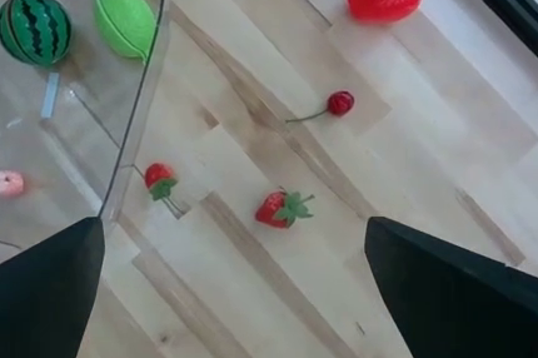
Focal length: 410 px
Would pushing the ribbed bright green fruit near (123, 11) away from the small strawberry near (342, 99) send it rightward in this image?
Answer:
no
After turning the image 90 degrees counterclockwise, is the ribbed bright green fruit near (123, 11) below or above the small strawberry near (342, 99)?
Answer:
below
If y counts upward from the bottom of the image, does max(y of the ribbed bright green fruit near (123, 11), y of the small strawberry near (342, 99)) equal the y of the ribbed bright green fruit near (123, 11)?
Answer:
yes
